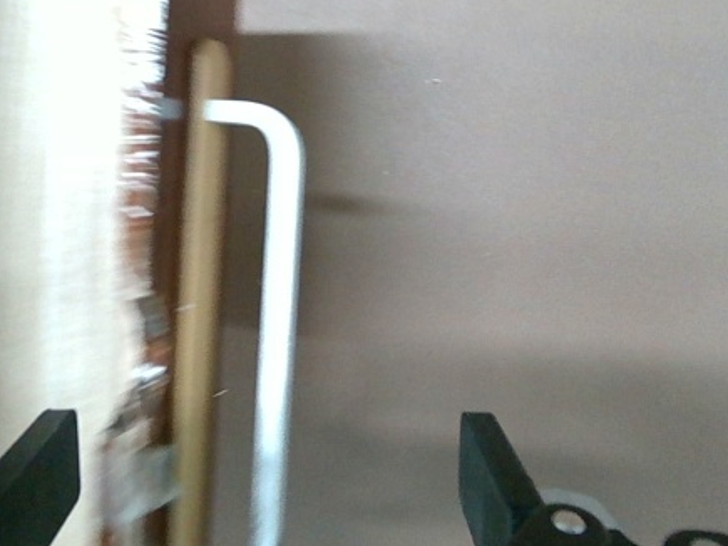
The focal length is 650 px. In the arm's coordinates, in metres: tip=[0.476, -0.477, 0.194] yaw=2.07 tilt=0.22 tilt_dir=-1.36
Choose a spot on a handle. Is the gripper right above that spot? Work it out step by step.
Handle: pixel (278, 131)
Going straight down, the gripper lands at: (368, 287)
Offset right in the picture ~ -0.010 m
Offset up in the picture ~ 0.077 m
Picture right, in the arm's axes = (cos(yaw), sin(yaw)) = (cos(2.07), sin(2.07)) = (-0.479, 0.878)
Picture up, in the arm's axes = (-sin(yaw), cos(yaw)) = (-0.878, -0.479)
Move = offset right * picture right + offset up * picture up = -0.010 * (-0.479, 0.878) + 0.077 * (-0.878, -0.479) = (-0.063, -0.046) m
Goal = tip + move = (0.476, -0.477) + (-0.063, -0.046) = (0.413, -0.523) m
Distance to move = sqrt((-0.063)**2 + (-0.046)**2) = 0.078 m
Lined up (within 0.02 m)? 0.078 >= 0.02, so no
